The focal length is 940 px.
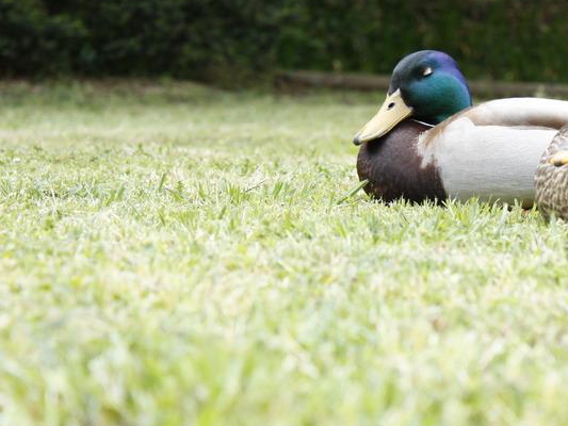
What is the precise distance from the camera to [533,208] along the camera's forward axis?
12.1 feet

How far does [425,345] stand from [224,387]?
0.51 meters

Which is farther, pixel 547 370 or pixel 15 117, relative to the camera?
pixel 15 117

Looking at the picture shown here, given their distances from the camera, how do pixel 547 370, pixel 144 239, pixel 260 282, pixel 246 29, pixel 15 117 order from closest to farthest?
pixel 547 370 < pixel 260 282 < pixel 144 239 < pixel 15 117 < pixel 246 29

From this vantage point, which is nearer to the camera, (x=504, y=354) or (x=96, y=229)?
(x=504, y=354)

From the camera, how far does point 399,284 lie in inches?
98.3

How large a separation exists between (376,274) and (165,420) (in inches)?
40.6

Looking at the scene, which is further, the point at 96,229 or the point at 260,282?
the point at 96,229

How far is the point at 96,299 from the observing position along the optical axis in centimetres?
235

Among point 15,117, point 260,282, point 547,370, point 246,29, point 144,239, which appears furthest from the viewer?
point 246,29

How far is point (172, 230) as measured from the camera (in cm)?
314

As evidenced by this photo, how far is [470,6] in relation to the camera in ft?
44.4

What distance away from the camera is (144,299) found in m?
2.31

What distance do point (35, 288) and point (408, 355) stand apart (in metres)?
1.00

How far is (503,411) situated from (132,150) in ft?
14.6

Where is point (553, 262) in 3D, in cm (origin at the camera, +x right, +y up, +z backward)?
(79, -15, -270)

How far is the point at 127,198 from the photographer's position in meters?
3.85

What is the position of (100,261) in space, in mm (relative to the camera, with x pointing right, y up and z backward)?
(-508, -135, -2682)

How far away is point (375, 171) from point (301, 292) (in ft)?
5.37

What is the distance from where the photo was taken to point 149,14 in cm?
1057

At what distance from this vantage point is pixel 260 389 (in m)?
1.79

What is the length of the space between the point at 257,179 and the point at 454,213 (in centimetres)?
136

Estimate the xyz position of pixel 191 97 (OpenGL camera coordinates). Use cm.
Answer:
(-104, 131, -1078)
